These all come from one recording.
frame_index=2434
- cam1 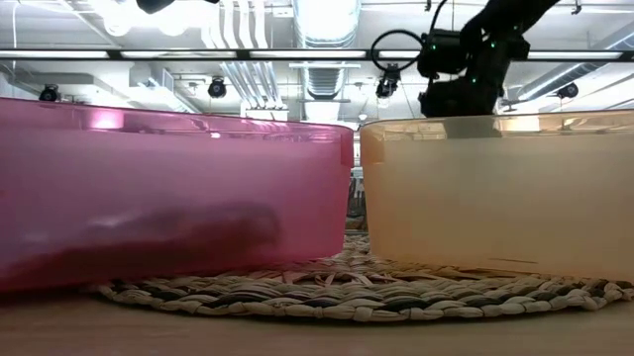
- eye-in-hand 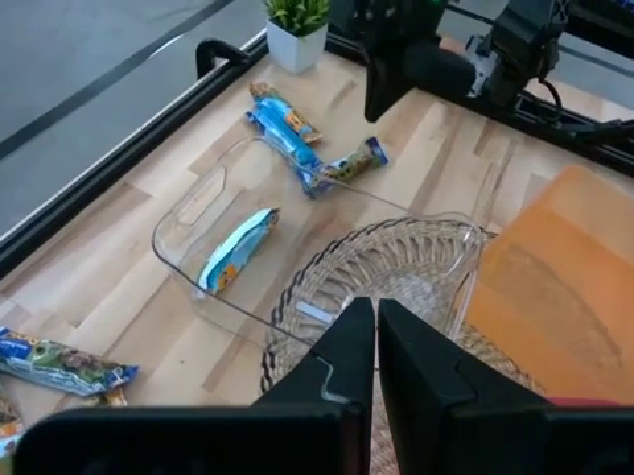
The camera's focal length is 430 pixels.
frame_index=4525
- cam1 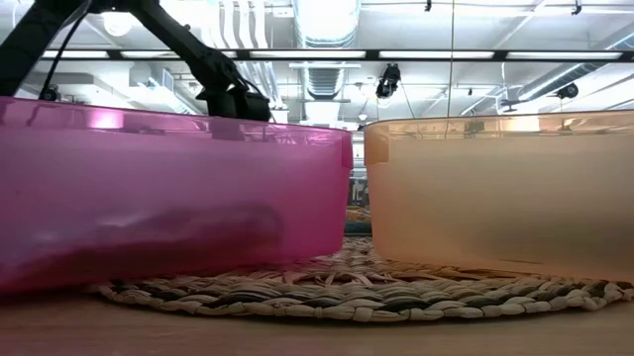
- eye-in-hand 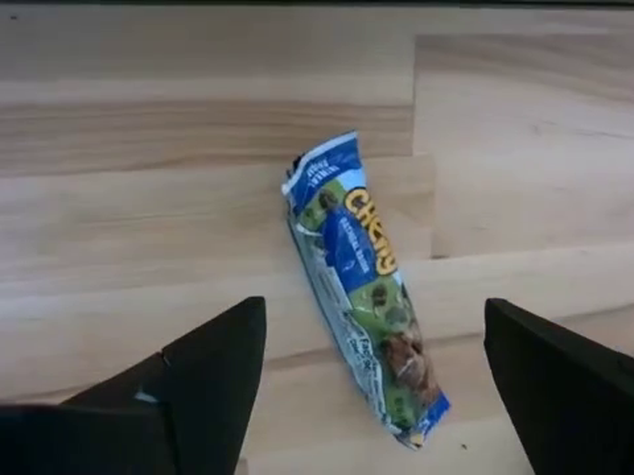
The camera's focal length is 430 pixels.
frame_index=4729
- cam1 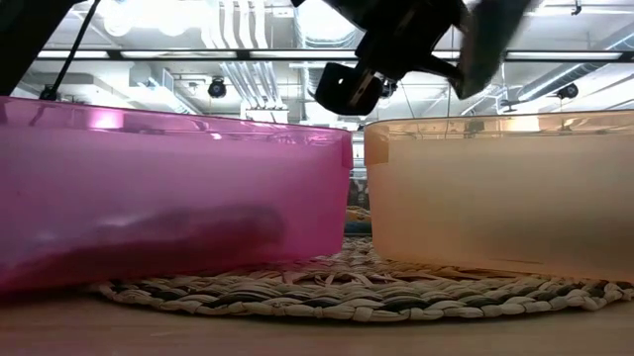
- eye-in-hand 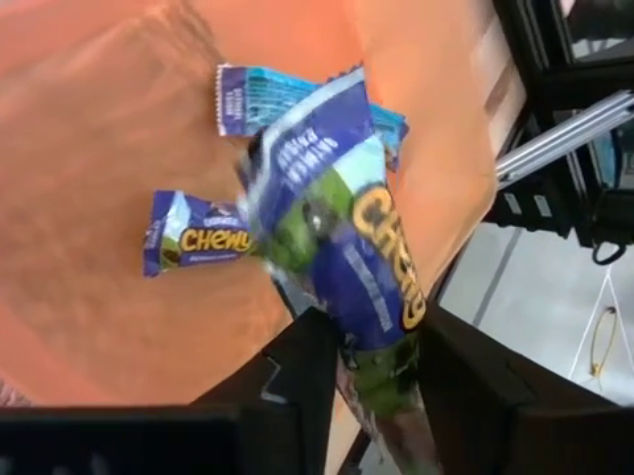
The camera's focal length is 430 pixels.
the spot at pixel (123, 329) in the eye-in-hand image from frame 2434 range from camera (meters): 0.41
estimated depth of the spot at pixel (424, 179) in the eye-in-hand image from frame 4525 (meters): 0.17
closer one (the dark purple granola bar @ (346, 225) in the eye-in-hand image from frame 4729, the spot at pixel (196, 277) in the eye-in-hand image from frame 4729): dark purple granola bar @ (346, 225) in the eye-in-hand image from frame 4729
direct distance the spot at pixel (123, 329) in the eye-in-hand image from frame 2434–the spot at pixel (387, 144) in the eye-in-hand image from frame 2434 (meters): 0.40
